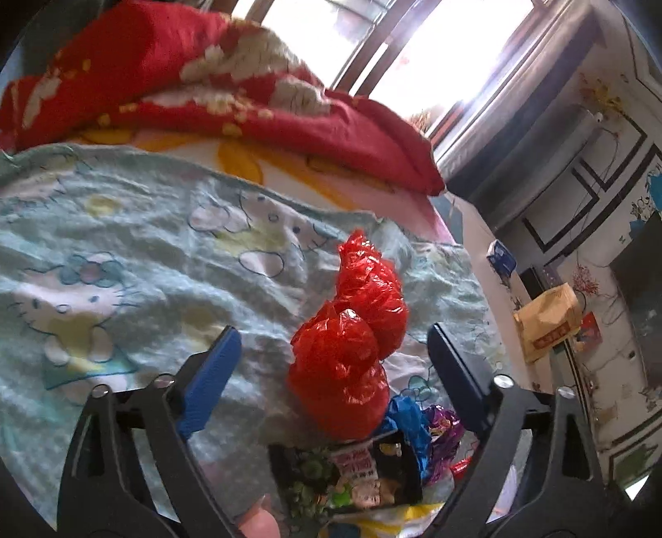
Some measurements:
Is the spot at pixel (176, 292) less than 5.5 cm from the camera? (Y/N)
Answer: N
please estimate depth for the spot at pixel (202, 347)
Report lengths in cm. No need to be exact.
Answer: 13
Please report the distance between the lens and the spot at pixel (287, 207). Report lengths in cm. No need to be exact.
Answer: 23
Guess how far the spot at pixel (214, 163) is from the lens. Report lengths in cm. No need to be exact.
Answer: 23
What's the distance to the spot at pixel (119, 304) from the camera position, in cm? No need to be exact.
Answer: 11
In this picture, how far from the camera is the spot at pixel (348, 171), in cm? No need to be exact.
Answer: 37
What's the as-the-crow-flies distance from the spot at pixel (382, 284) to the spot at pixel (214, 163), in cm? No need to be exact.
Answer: 21
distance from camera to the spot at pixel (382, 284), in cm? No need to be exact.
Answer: 16
